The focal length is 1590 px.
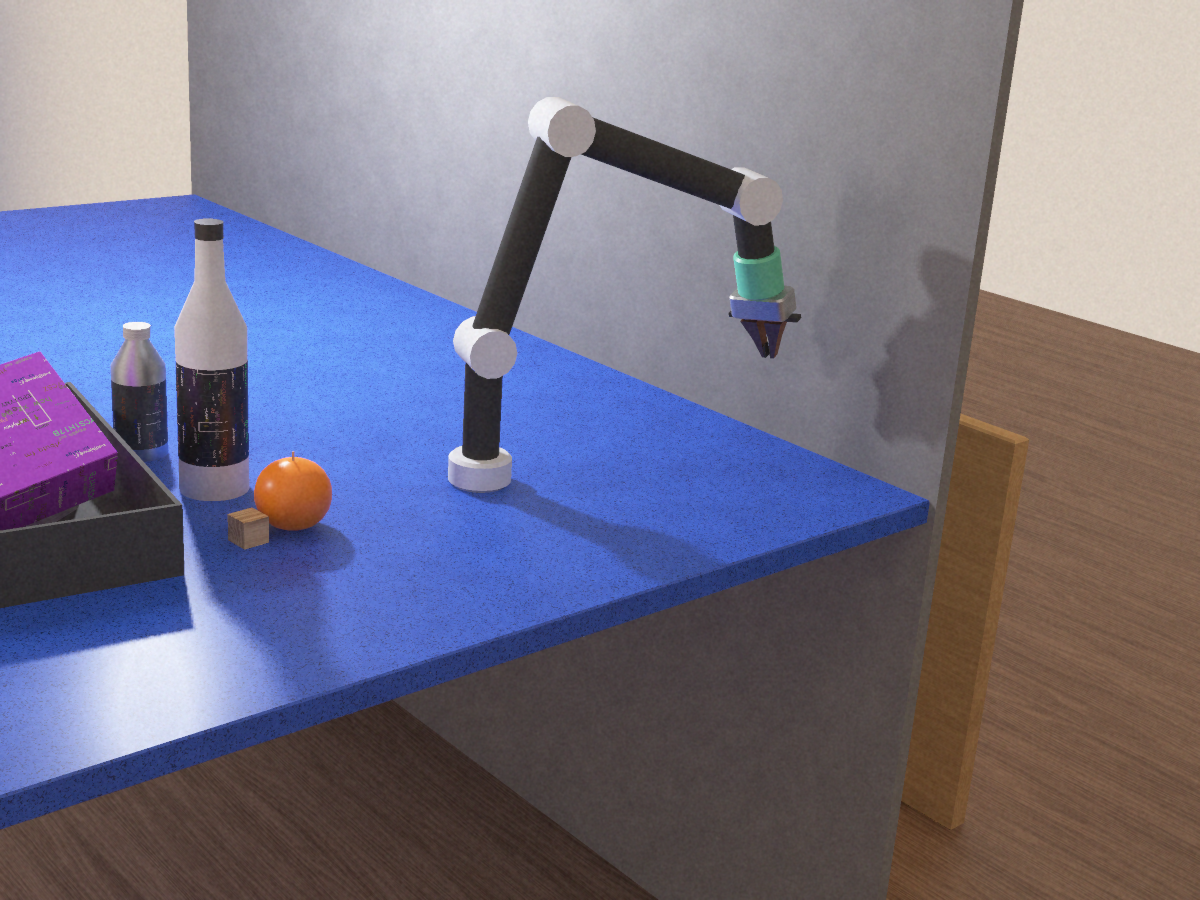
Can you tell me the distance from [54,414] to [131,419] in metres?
0.22

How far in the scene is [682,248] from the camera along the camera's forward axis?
2.12 m

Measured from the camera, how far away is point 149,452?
1.83 m

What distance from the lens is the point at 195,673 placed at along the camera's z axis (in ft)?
4.54

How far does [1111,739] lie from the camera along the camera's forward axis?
2971mm

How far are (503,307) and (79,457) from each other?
0.47m

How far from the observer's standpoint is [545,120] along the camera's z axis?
169.8cm

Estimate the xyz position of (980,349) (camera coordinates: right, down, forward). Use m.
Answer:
(1.285, -0.339, 5.378)

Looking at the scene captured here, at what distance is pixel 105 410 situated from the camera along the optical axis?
1.98 metres

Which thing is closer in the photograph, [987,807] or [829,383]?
[829,383]

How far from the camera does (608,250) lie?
2239mm

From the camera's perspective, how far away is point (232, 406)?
171.1 centimetres

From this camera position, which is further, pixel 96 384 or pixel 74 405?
pixel 96 384

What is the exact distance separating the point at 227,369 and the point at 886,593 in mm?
836

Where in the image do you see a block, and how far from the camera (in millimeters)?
(248, 528), 1621 millimeters

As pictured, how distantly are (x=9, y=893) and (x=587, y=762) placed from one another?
2.879 ft

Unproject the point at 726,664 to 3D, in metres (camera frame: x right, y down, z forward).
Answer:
(0.175, 0.297, 2.207)
